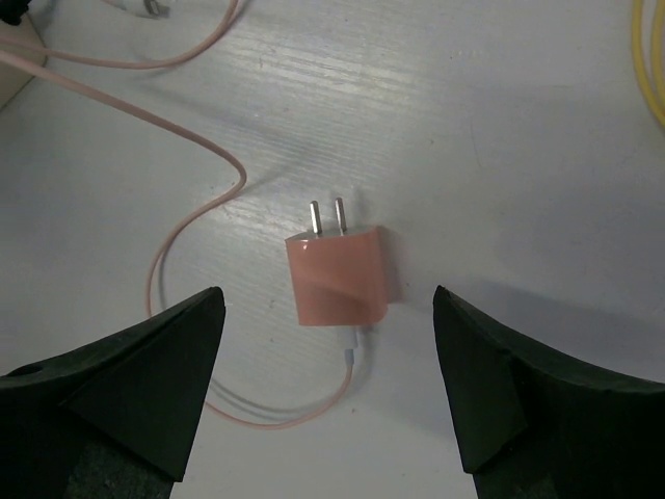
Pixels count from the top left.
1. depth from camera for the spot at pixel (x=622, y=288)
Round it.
About 7 inches.
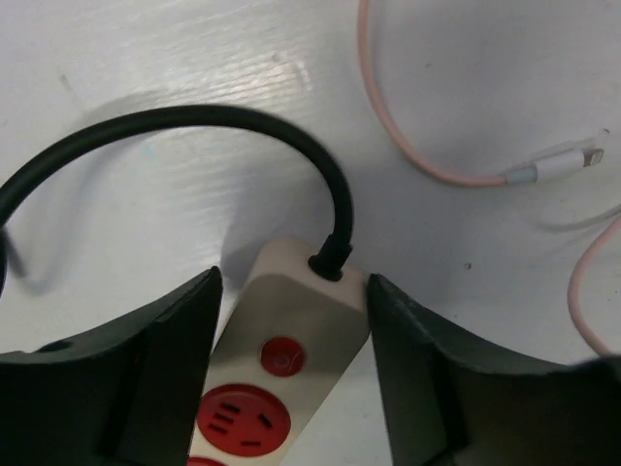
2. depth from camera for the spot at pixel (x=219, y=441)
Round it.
About 6 inches.
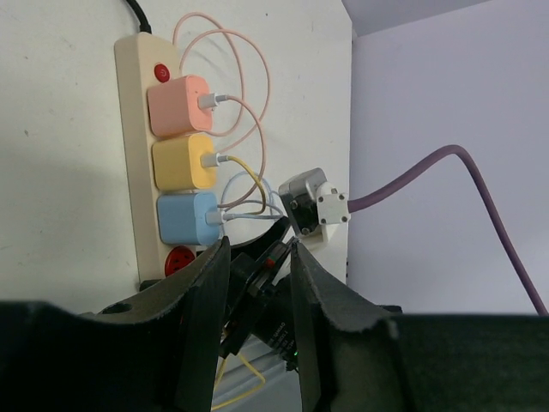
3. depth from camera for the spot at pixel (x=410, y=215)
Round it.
About 32 inches.
